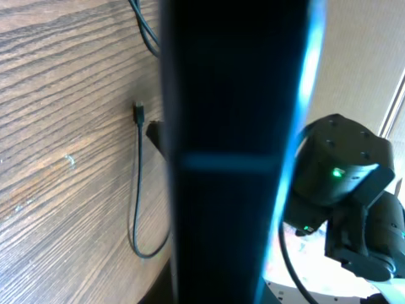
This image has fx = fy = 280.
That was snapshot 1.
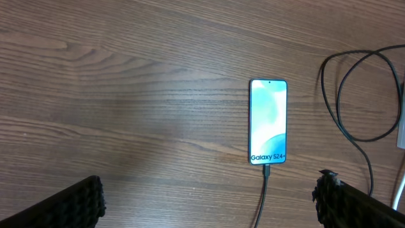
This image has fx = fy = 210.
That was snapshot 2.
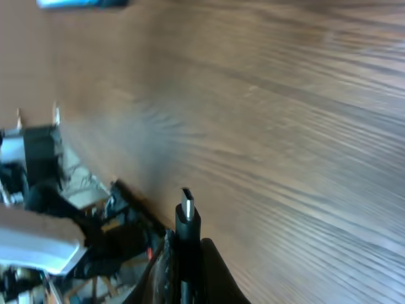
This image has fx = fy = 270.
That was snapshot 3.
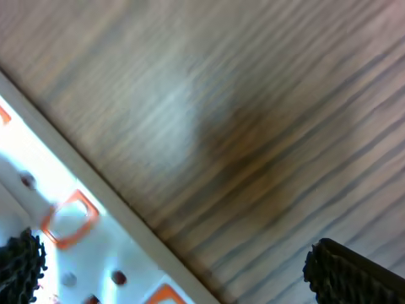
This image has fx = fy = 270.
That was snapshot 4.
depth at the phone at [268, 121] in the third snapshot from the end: 386 mm
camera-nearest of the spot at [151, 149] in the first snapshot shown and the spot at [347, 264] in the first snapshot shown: the spot at [347, 264] in the first snapshot shown
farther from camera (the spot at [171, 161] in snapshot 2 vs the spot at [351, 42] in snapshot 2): the spot at [351, 42] in snapshot 2
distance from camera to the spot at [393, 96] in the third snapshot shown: 214 mm
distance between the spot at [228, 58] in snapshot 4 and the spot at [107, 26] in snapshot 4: 58 mm
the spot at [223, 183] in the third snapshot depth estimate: 369 mm
